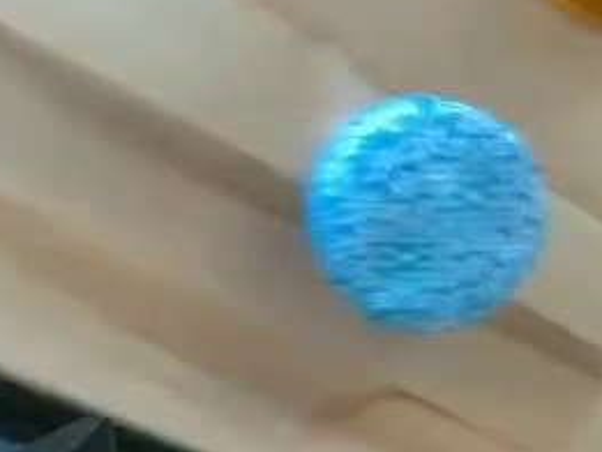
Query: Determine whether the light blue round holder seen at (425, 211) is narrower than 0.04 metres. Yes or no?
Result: no
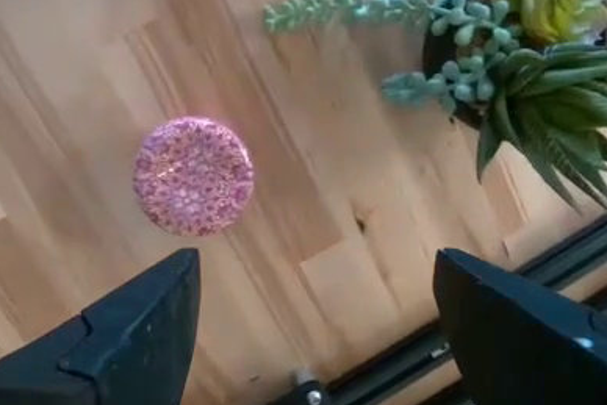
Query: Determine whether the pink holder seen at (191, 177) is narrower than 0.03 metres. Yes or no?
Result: no
